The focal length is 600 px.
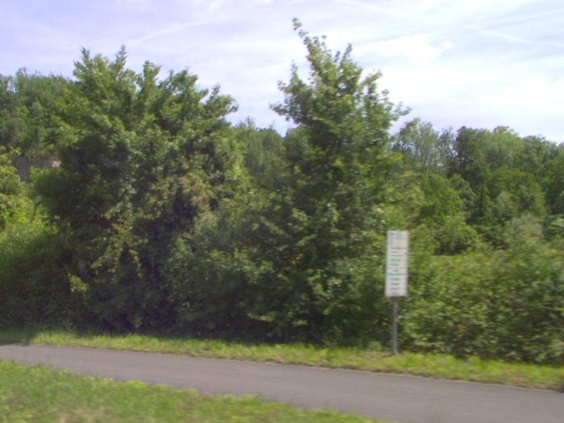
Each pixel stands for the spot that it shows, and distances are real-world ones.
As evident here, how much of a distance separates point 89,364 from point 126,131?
631cm

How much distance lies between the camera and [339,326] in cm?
1072

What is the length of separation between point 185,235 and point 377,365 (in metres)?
5.85

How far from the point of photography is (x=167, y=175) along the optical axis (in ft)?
46.1

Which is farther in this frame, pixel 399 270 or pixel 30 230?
pixel 30 230

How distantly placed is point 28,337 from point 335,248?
23.9ft

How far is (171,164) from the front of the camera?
1401cm

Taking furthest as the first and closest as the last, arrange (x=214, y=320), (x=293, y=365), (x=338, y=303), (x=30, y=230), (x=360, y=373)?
(x=30, y=230) > (x=214, y=320) > (x=338, y=303) > (x=293, y=365) > (x=360, y=373)

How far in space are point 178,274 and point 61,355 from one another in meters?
3.52

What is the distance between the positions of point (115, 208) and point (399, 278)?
7159 mm

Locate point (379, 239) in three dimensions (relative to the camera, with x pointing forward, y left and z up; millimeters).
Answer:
(10868, -1643, -490)

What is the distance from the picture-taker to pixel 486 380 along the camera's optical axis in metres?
7.74

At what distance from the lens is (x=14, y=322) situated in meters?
14.7

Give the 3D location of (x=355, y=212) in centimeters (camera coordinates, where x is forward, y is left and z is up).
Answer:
(1144, -129, -3)

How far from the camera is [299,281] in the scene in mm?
11228

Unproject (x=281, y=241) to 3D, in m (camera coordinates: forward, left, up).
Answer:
(11.68, 0.04, -0.56)

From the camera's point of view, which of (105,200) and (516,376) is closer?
(516,376)

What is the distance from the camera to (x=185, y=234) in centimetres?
1336

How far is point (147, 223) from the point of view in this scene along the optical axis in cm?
1279

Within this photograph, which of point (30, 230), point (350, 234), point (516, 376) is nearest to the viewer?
point (516, 376)

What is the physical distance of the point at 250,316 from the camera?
1058 cm

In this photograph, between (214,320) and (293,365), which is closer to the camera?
(293,365)

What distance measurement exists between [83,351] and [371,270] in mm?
5444
